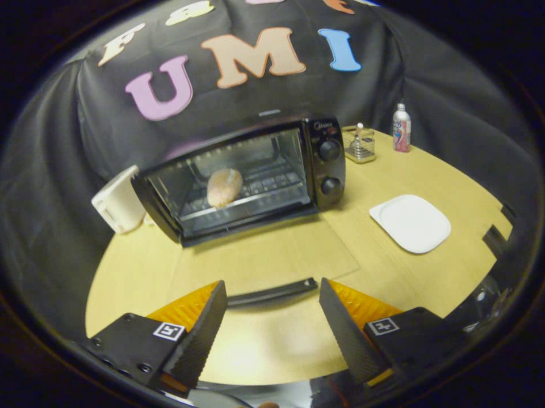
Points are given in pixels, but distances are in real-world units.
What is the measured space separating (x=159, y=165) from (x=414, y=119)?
111.0 centimetres

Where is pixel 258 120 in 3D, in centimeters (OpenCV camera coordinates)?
(-2.4, -16.4, 28.9)

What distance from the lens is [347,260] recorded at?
0.262 m

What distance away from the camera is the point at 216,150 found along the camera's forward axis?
0.242 metres

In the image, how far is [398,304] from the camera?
0.564ft

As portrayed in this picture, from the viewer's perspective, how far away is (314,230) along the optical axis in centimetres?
33.4

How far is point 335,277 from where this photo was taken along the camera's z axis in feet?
0.798

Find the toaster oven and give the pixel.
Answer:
[247, 175]

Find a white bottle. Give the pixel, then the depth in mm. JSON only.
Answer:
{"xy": [402, 128], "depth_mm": 442}

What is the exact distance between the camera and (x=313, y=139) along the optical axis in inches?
9.92

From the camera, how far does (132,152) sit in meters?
0.632

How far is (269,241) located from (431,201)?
37.5 centimetres

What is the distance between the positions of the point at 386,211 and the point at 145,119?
34.99 inches

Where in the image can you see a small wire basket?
(360, 145)

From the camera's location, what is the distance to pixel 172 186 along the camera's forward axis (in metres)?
0.317

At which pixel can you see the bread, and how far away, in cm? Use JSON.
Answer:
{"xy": [224, 187], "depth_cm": 30.4}

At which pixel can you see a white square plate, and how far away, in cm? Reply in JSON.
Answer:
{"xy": [410, 222], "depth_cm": 26.4}

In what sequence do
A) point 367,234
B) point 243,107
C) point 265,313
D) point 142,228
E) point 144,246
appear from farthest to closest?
point 243,107 > point 142,228 > point 144,246 > point 367,234 > point 265,313

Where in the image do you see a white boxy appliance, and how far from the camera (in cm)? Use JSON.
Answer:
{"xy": [118, 199], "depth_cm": 40.1}

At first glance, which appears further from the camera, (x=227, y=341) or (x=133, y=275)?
(x=133, y=275)

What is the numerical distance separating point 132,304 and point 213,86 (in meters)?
0.798

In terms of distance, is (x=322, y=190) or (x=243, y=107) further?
(x=243, y=107)

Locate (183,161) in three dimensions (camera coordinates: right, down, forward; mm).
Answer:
(-129, -72, 243)
